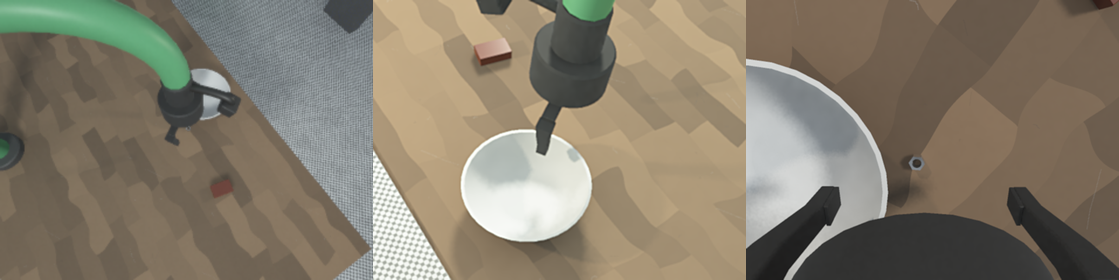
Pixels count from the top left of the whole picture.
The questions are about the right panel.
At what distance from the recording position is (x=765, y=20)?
16.5 centimetres

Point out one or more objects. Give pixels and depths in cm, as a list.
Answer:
- bowl (805,154): 18.6 cm
- nut (914,166): 19.0 cm

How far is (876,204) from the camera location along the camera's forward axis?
0.551ft

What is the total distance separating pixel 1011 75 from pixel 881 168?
0.331ft

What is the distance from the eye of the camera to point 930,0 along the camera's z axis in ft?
0.533

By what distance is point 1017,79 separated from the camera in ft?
0.579

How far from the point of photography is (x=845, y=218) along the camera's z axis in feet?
0.622

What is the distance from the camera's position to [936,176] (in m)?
0.196

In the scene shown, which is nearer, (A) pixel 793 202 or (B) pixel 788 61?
(B) pixel 788 61

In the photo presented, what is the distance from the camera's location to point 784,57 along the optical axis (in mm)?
172

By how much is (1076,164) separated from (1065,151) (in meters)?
0.013

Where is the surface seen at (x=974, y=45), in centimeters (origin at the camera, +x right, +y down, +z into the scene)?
(2.6, -5.9, 17.0)

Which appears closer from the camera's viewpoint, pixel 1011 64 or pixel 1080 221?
pixel 1011 64

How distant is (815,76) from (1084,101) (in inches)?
6.97

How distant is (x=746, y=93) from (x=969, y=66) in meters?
0.137

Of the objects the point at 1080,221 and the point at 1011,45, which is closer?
the point at 1011,45

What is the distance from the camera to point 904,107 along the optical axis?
0.181 m

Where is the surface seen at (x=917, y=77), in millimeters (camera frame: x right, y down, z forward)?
(-10, -40, 176)
